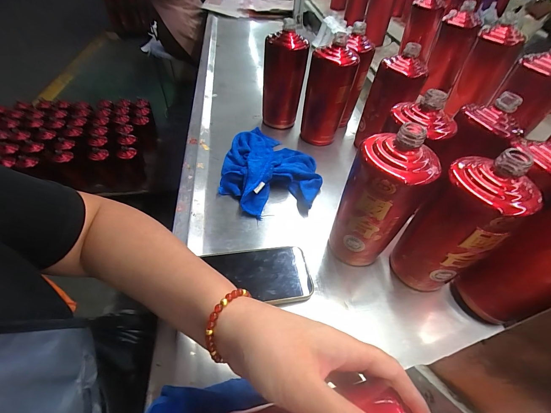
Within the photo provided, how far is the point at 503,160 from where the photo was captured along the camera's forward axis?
9.67 inches

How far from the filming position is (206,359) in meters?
0.31

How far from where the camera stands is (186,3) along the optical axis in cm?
105.2

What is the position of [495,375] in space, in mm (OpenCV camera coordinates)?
(132, 101, 162)

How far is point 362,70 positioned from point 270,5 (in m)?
0.98

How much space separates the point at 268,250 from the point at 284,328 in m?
0.19

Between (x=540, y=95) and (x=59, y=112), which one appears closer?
(x=540, y=95)

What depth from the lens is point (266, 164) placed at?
17.76 inches

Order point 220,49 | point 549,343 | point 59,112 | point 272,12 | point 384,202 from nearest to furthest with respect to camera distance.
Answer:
1. point 549,343
2. point 384,202
3. point 220,49
4. point 272,12
5. point 59,112

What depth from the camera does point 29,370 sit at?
0.18 meters

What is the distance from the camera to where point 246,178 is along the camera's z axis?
17.13 inches

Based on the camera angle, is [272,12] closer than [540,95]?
No

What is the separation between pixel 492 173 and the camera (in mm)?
256

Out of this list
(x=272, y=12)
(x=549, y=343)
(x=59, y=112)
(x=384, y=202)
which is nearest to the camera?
(x=549, y=343)

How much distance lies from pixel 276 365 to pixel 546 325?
14.3cm

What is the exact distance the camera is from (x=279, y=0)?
3.878 ft

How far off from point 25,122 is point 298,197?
129.2 cm

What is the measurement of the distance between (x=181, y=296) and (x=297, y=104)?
47.1cm

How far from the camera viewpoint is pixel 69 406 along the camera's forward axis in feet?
0.64

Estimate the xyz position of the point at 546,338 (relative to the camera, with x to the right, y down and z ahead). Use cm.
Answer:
(13.5, 6.6, 13.4)

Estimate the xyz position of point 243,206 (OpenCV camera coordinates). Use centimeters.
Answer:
(-5.0, 0.0, 41.9)

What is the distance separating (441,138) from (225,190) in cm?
31.5

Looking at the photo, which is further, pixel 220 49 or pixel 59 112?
pixel 59 112
